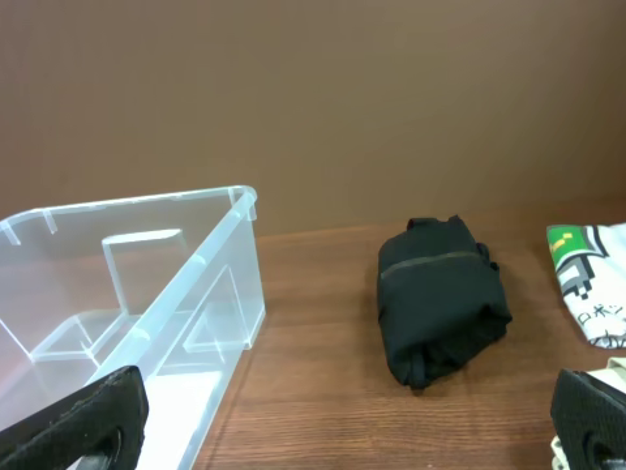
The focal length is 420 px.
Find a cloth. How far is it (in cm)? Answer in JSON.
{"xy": [444, 311], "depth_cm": 32.1}
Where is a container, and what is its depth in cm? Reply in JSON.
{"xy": [116, 285], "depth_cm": 46.7}
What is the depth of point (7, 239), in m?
0.424
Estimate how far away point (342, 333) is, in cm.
41.0
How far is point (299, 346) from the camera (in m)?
0.402
